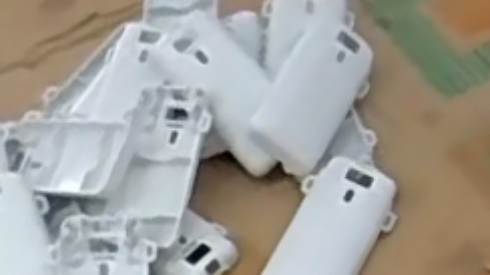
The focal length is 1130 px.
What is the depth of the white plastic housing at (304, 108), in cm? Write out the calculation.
Edge pixels: (352, 29), (274, 156)
Physical size ≈ 8.4 cm
Size in pixels = sqrt((352 - 274)^2 + (156 - 29)^2) = 149 px
Distance = focal length * physical size / size in pixels = 1130 * 8.4 / 149 = 63.7 cm
